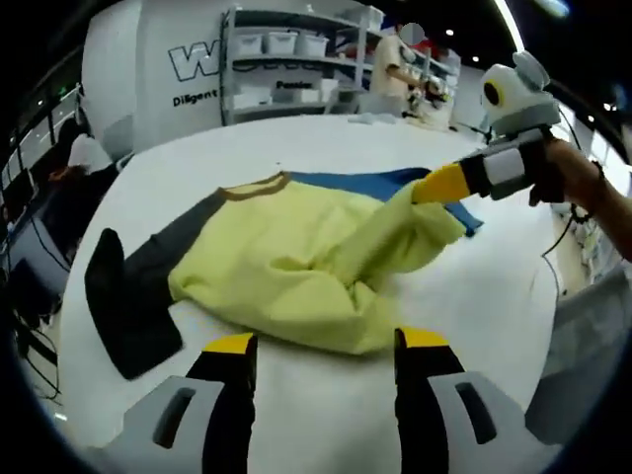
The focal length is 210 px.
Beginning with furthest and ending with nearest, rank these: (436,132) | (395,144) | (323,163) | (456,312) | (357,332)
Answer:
1. (436,132)
2. (395,144)
3. (323,163)
4. (456,312)
5. (357,332)

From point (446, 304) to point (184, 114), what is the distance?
2643mm

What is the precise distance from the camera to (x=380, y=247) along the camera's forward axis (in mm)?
165

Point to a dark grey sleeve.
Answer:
[123,295]

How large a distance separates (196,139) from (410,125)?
3.746 feet

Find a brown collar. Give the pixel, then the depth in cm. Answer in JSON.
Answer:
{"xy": [252, 187], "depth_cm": 33.4}

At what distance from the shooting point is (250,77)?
1.84 metres

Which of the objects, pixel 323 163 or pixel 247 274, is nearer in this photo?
pixel 247 274

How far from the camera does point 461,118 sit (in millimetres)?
3214

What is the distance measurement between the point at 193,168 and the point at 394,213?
47.3 cm

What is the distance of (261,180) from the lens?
37.1cm

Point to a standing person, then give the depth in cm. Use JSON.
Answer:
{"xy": [395, 65], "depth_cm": 103.6}

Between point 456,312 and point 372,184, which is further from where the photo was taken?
point 372,184

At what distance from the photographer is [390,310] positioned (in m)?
0.18

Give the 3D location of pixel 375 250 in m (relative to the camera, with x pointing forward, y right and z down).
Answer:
(0.166, 0.045, 0.011)

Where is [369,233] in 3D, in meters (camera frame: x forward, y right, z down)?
(0.169, 0.041, -0.002)

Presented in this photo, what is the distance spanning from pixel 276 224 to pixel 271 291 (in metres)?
0.13

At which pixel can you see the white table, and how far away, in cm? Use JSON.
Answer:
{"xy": [494, 295], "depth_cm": 19.5}

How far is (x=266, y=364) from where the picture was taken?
0.469 feet

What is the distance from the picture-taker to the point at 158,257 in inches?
8.15

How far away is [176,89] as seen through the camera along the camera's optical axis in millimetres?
1439
